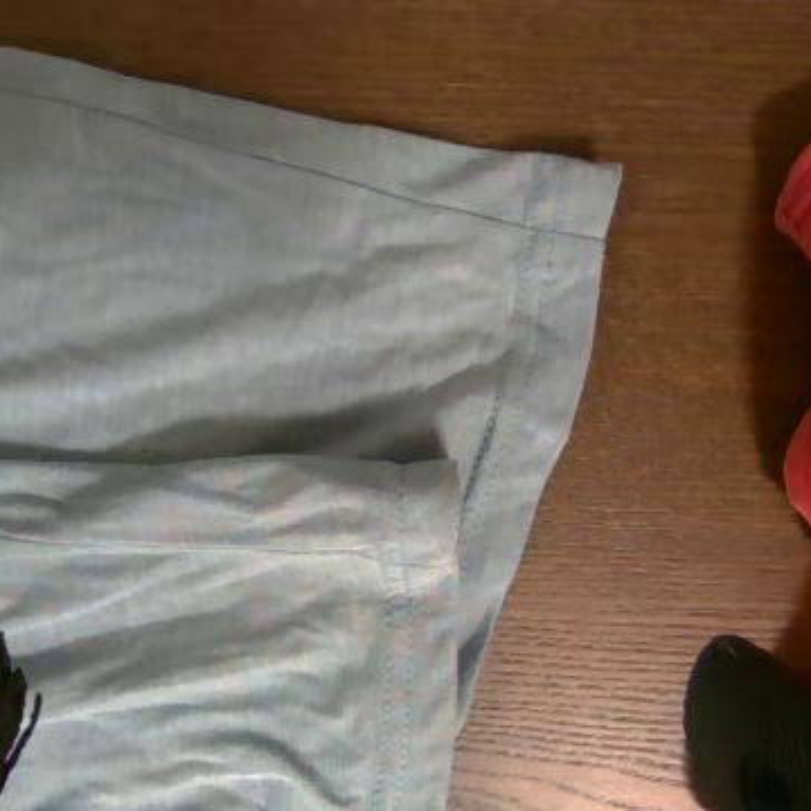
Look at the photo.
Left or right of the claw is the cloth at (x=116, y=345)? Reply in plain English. To grasp the cloth at (x=116, y=345), the jaws have to slide left.
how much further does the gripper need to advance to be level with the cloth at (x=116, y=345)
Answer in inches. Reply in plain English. The along-axis distance from the fingertips to the cloth at (x=116, y=345) works out to 4.8 inches.
